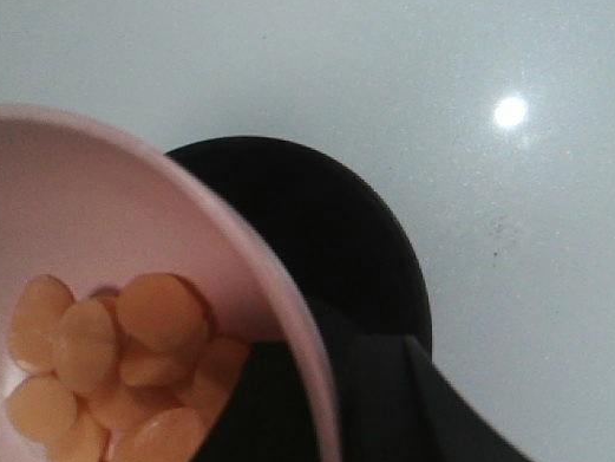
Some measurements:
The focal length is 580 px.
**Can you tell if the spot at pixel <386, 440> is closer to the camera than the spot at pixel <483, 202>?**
yes

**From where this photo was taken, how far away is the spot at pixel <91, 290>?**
15.4cm

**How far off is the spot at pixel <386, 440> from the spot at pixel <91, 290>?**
9.9cm

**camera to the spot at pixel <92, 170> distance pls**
12.8cm

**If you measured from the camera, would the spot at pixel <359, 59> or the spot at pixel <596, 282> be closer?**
the spot at pixel <596, 282>

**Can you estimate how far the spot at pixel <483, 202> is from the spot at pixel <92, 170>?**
22.4cm

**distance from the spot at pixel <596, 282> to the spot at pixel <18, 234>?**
25.1cm

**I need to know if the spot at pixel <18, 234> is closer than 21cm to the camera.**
yes

